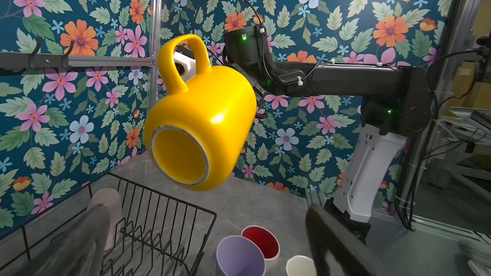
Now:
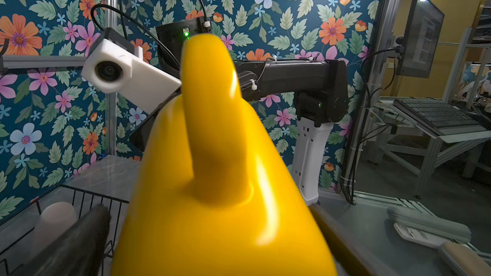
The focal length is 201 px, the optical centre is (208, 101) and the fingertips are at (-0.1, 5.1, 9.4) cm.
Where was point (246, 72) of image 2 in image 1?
[295, 70]
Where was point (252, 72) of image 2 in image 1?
[301, 71]
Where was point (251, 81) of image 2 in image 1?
[297, 77]
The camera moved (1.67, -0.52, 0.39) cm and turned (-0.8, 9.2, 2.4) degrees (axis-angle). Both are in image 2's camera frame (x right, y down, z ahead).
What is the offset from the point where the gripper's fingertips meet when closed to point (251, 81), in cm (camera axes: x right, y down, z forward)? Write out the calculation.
Same point in image 1: (297, 77)
Lens distortion: small
Corrected for the turn = (297, 77) rotated by (0.8, -9.2, -2.4) degrees = (260, 73)
Shift in x = 260 − 251 = 9 px, too small to triangulate
Estimated depth ≈ 32.6 cm
Right of the camera = (x − centre x) × depth / focal length = (251 − 208) × 32.6 / 201 = 7.0 cm
Down from the camera = (y − centre y) × depth / focal length = (81 − 101) × 32.6 / 201 = -3.2 cm
Offset = (right, down, depth) − fingertips = (7.0, -3.2, 32.6) − (-0.1, 5.1, 9.4) = (7.1, -8.3, 23.2) cm
Would the fingertips close on that exact spot? no
